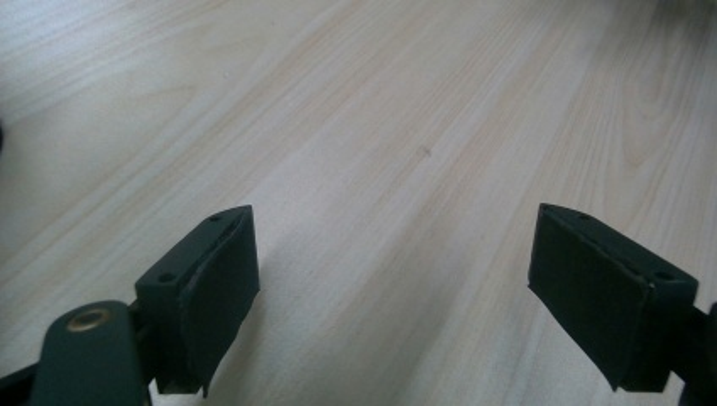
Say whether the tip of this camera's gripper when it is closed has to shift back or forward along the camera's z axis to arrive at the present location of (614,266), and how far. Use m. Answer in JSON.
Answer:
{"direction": "back", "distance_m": 0.046}

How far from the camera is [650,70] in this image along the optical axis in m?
0.213

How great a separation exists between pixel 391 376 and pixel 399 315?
1.8 cm

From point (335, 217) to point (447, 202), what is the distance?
0.044 m

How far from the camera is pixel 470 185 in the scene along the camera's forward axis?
0.487 feet

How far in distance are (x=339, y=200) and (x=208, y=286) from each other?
70 mm

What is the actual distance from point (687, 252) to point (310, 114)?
0.169 m

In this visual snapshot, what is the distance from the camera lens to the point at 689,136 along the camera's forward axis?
0.191m

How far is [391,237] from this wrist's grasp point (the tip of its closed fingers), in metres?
0.018

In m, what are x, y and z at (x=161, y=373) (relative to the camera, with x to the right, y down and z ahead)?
(-0.035, 0.030, 0.064)

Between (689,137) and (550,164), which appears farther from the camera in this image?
(689,137)

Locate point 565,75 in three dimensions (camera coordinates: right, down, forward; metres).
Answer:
(0.111, -0.069, 0.195)

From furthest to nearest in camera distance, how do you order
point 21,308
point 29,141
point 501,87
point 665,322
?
point 501,87
point 29,141
point 21,308
point 665,322

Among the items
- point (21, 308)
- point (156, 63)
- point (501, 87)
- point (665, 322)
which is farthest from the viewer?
point (501, 87)

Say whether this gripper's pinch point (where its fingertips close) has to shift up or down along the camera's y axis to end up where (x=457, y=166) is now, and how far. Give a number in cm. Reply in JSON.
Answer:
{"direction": "up", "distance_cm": 2.3}

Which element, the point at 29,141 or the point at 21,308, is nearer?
the point at 21,308

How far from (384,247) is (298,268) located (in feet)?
0.100

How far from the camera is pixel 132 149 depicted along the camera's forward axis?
12.7 centimetres

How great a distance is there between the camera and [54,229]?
11.0 cm

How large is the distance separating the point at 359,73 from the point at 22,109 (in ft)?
0.413

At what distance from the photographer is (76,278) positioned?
10.5cm

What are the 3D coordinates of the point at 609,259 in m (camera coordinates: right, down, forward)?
(0.048, 0.011, 0.069)

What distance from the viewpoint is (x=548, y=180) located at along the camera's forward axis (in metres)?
0.158

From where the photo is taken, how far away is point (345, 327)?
113mm

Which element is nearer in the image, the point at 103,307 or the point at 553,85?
the point at 103,307

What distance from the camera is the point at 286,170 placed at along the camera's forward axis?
0.443 feet

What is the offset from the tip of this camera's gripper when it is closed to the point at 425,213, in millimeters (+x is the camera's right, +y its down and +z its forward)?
(15, -3, 24)
